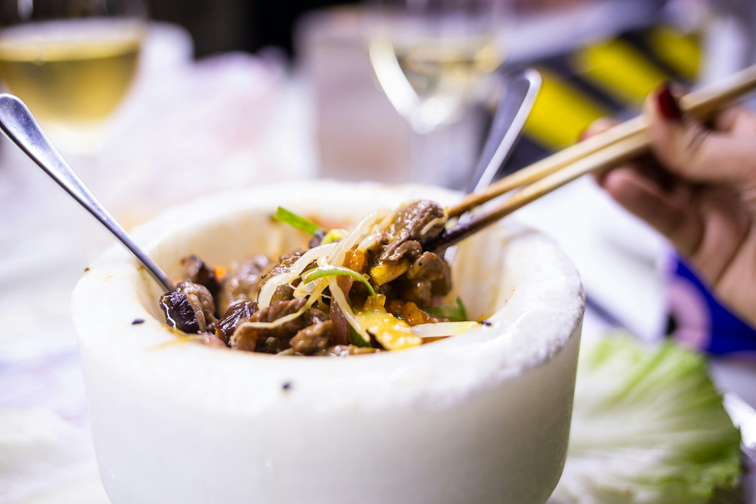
In this photo, of the spot at (479, 396) and the metal spoon seen at (506, 125), the more distant one is the metal spoon seen at (506, 125).
In this photo, of the spot at (24, 255) and the spot at (29, 130), the more distant one is the spot at (24, 255).
As the crow flies, the metal spoon seen at (506, 125) to the spot at (106, 404) is 208mm.
Relative to the camera, the spot at (106, 404) sits at a depth of 285mm.
The distance of the spot at (29, 130) from the spot at (479, 396) is about 185mm.
